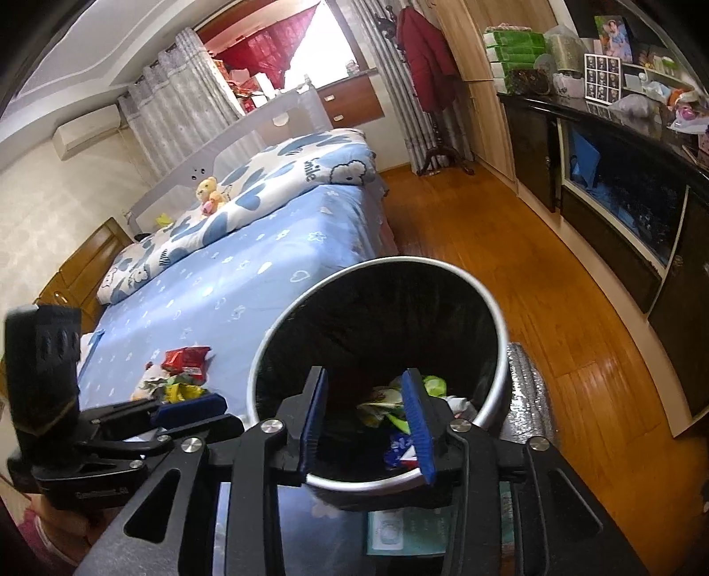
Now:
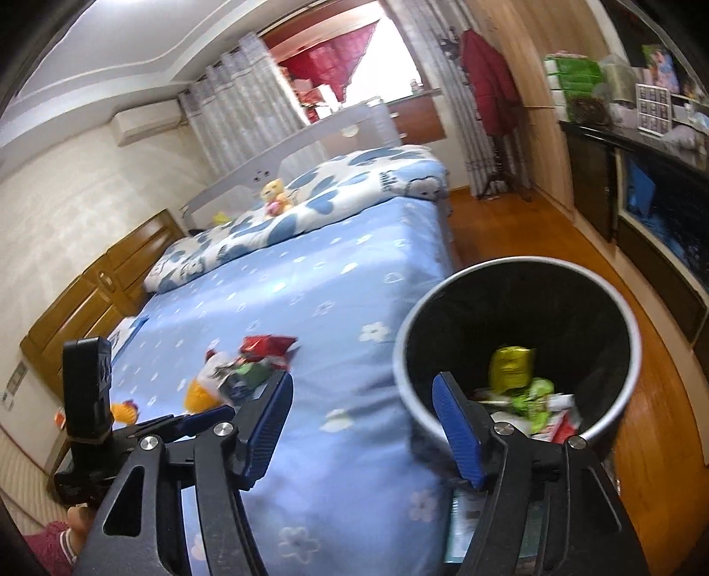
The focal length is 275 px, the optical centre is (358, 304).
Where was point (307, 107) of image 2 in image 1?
[243, 98]
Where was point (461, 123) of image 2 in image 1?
[399, 101]
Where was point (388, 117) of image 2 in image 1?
[319, 102]
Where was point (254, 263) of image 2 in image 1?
[191, 266]
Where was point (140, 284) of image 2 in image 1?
[94, 297]
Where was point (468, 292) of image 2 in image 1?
[336, 299]
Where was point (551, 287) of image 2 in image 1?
[425, 287]
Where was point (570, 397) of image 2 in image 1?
[461, 400]
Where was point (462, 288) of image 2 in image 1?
[330, 293]
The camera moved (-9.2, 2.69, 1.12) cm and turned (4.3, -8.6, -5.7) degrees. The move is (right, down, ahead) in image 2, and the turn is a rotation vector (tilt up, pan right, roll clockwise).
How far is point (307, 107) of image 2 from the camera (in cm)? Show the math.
Match in image 1: (243, 98)
Lens distortion: too large to triangulate
Depth ≈ 188.7 cm
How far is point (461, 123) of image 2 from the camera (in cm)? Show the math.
Match in image 1: (399, 101)
Lens distortion: too large to triangulate
Depth ≈ 163.3 cm
